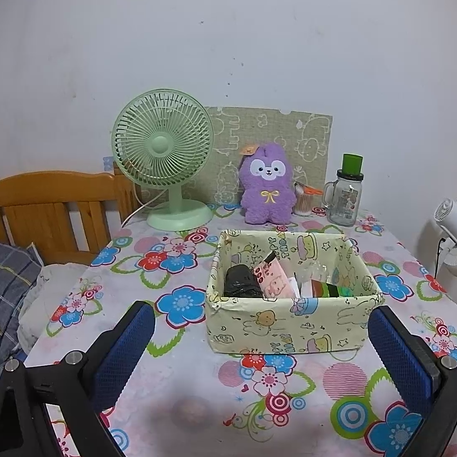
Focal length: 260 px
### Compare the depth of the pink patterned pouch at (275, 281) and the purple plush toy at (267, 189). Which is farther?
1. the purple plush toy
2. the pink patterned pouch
1

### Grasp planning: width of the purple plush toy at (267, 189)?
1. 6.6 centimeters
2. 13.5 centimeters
2

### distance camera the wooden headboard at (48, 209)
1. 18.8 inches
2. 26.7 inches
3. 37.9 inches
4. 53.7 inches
2

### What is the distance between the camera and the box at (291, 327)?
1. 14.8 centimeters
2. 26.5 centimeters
2

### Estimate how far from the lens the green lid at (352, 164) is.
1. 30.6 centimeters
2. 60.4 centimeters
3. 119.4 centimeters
2

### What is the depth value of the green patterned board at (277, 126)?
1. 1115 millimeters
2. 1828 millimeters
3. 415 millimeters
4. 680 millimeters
4

